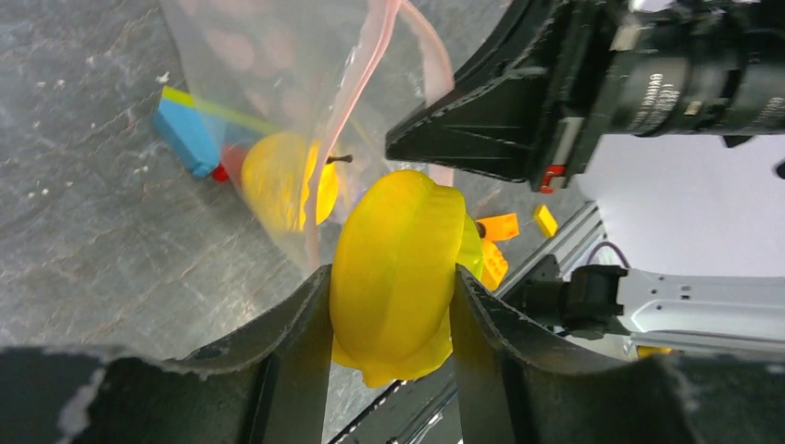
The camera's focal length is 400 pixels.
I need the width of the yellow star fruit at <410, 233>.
4.0 cm
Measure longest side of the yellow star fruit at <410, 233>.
7.7 cm
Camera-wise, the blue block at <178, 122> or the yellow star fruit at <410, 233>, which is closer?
the yellow star fruit
